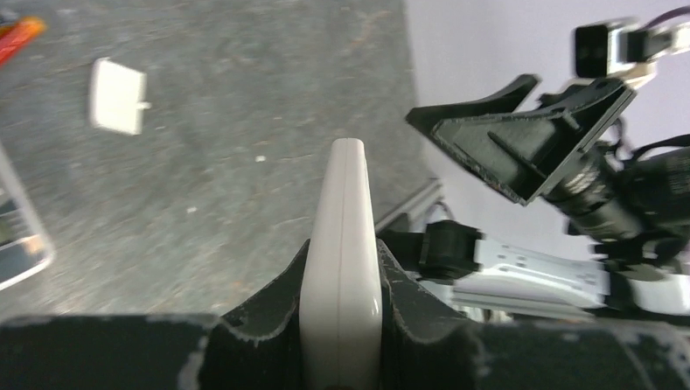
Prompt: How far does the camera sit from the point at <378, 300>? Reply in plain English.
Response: I'd say 8.3 centimetres.

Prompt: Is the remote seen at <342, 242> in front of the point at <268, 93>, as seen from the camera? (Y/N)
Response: Y

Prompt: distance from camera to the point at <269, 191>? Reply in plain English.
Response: Roughly 41.2 centimetres from the viewpoint.

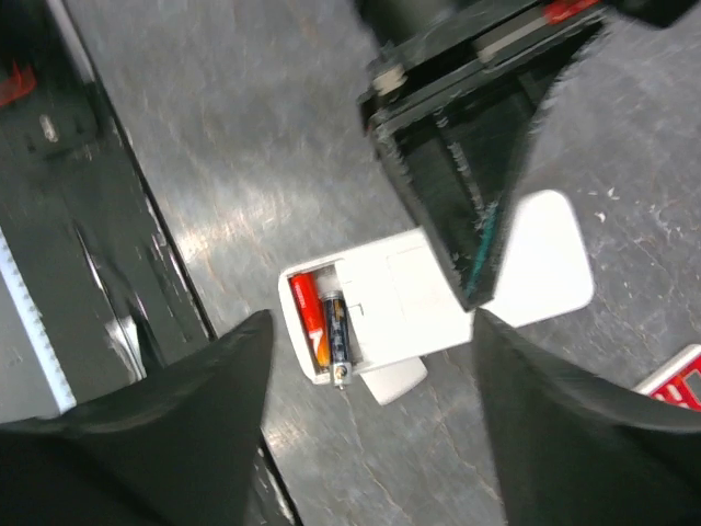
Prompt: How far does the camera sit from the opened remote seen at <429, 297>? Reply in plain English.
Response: I'd say 20.3 centimetres.

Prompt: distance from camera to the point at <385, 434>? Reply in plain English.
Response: Roughly 39.4 centimetres from the viewpoint.

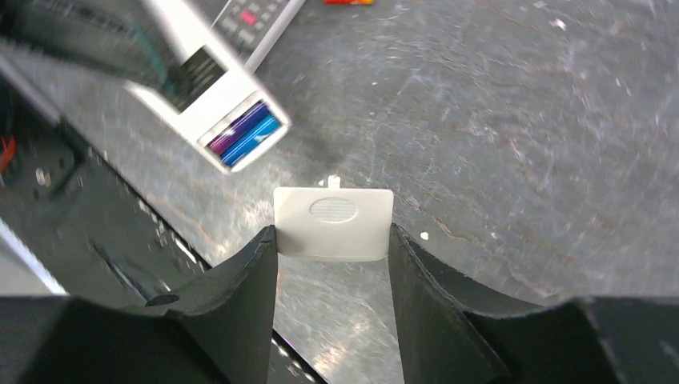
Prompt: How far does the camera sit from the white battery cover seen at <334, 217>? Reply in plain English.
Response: I'd say 14.2 centimetres.

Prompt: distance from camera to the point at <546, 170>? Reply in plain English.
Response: Roughly 27.6 centimetres from the viewpoint.

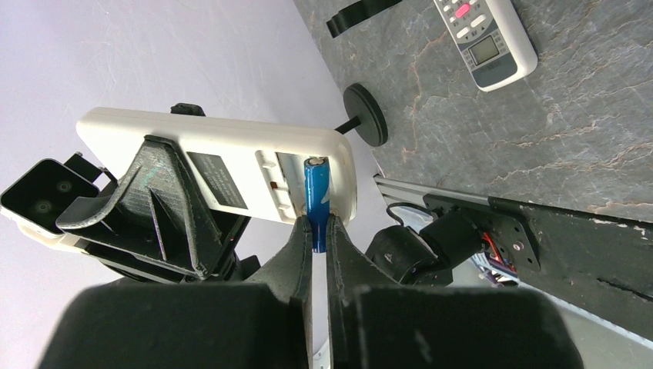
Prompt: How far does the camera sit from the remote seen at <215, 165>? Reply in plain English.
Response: I'd say 14.0 centimetres.

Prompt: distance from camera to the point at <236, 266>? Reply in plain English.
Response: Roughly 26.9 centimetres from the viewpoint.

